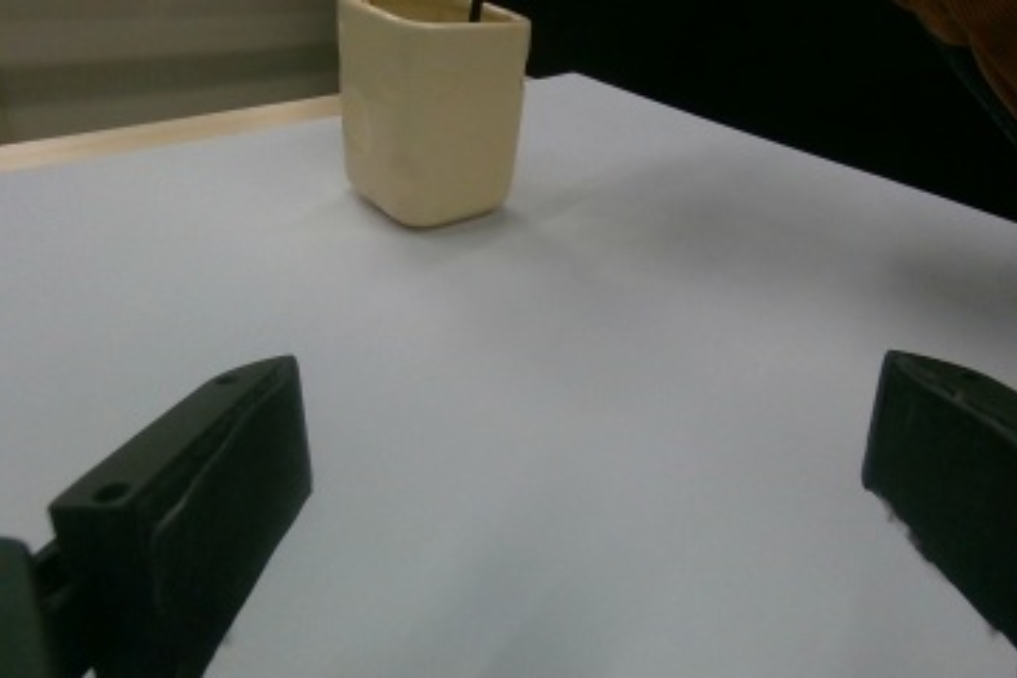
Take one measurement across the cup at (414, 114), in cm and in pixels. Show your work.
Actual size ≈ 9.8 cm
Edges: (343, 114), (521, 114)
Size in the image = 521 − 343 = 178 px
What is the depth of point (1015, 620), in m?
0.065
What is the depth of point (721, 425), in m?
0.256
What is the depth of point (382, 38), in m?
0.293
